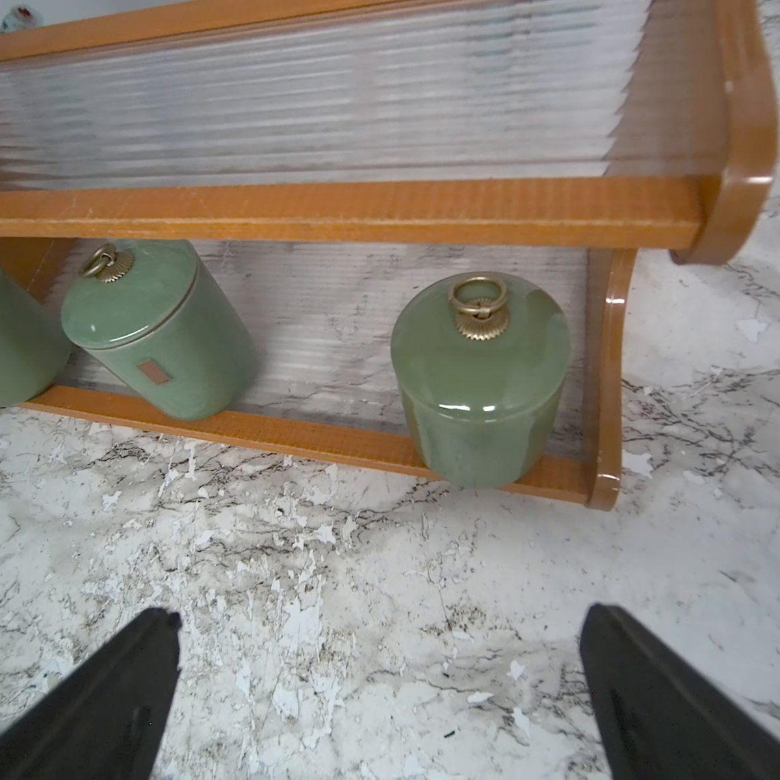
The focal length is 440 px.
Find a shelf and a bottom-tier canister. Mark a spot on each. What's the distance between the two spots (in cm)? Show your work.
Shelf: at (282, 208), depth ≈ 15.7 cm
Bottom-tier canister: at (481, 377), depth ≈ 17.2 cm
Difference in the image plane ≈ 9.4 cm
Depth difference = 17.2 - 15.7 = 1.5 cm
Total distance = √(difference in the image plane² + depth difference²) = √(9.4² + 1.5²) = 9.5 cm
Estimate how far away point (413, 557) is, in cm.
25.1
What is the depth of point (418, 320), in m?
0.19
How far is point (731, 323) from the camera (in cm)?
26.3
